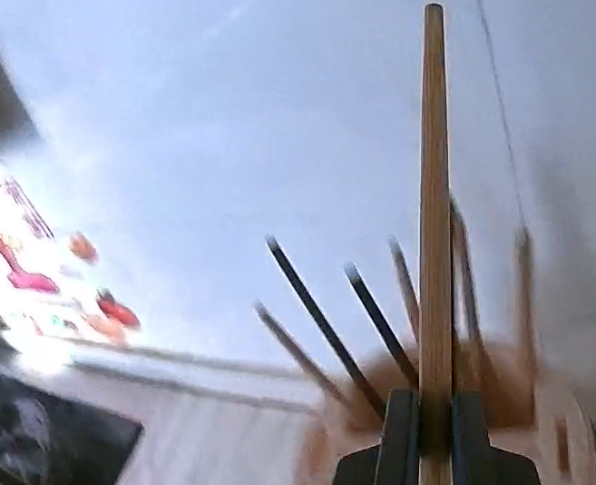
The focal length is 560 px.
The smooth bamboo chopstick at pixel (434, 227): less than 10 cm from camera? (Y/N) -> N
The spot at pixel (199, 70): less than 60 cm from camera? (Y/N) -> Y
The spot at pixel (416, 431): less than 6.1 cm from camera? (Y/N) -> N
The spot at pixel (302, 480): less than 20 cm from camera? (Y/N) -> N
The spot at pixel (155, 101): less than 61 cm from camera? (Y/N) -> Y
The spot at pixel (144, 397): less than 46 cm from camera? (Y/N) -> N
